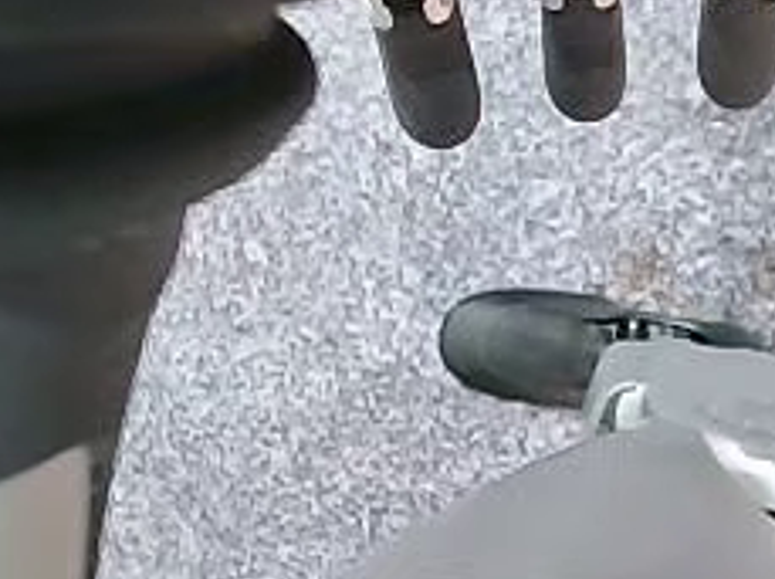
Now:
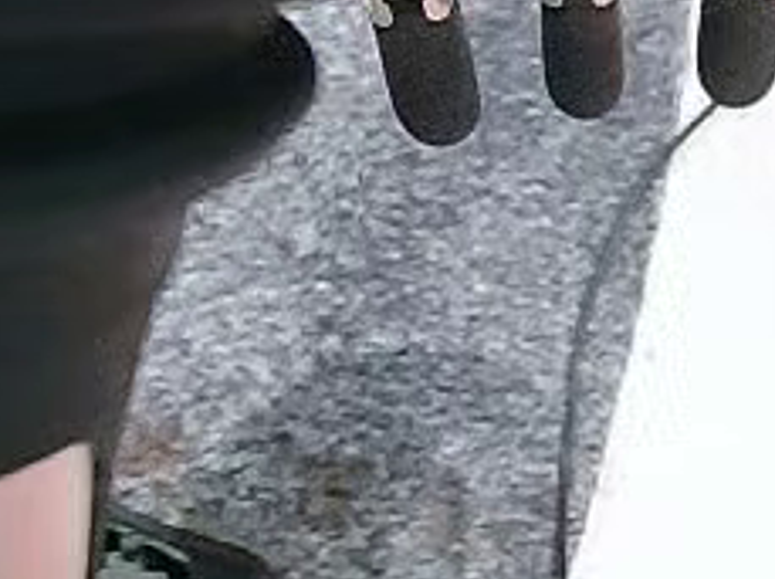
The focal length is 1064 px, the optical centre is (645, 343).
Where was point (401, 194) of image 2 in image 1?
hidden
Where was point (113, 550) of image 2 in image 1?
[649, 335]
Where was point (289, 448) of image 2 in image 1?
[733, 246]
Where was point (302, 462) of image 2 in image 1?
[745, 253]
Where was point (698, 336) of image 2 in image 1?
out of view
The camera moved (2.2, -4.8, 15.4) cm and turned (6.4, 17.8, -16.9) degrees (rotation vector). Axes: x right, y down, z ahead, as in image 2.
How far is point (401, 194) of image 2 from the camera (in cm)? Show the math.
In image 1: hidden, so can't triangulate
Depth ≈ 53.2 cm
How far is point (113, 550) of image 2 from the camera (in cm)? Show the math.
In image 1: (649, 335)
Lens distortion: small
With the camera's turn undone = (649, 335) rotated by (-6.4, -17.8, 16.9) degrees = (296, 407)
Disparity in x = 296 - 113 = 183 px
Pixels from centre = 296 - 645 = -349 px
Depth = (focal length * move right - pixels from centre * move ahead) / disparity = (1064 * 2.2 - (-349) * 15.4) / 183 = (2340.8 - (-5374.6)) / 183 = 7715.4 / 183 = 42.2 cm
